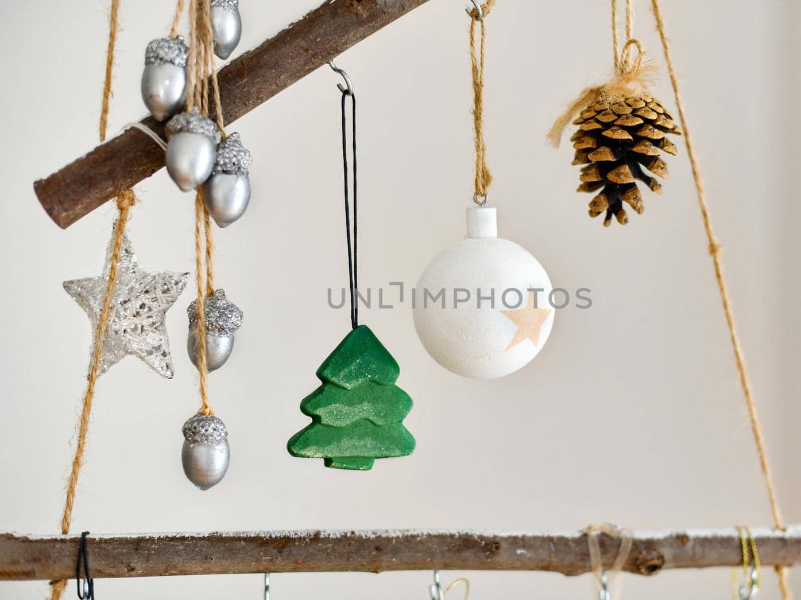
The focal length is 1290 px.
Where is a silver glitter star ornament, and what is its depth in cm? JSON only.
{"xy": [131, 310], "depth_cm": 55.0}
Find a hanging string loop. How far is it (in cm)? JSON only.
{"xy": [354, 221], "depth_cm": 58.5}
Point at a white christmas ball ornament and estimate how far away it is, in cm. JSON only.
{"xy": [483, 303], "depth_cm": 53.6}
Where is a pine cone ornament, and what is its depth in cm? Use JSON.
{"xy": [622, 152], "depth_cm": 57.3}
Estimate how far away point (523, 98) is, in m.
0.78
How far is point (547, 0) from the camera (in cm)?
77.8
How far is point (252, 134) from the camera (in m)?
0.76
